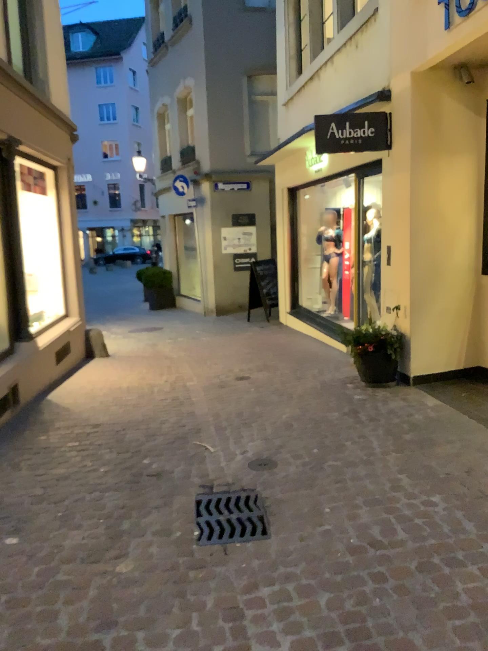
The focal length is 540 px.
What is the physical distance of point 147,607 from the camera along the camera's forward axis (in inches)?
83.7

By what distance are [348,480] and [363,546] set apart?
73 centimetres

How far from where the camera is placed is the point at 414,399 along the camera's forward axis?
4.70 metres

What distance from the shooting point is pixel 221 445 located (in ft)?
13.0

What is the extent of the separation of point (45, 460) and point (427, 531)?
8.15 feet

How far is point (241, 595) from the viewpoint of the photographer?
7.23 ft

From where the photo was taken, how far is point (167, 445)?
398 cm

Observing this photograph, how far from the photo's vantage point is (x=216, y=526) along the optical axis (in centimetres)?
282

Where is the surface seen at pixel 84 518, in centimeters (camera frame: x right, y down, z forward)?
(-84, 106, 287)

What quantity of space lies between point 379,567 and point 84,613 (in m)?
1.22

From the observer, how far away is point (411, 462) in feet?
11.1

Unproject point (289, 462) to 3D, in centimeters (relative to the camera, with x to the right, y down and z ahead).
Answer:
(31, 94, 356)

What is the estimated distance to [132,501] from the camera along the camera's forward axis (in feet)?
10.1

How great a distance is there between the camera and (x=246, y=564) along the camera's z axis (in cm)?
243

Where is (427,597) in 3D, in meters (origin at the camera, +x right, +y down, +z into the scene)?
(0.71, 1.08, 2.11)

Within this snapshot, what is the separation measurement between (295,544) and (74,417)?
8.91 feet
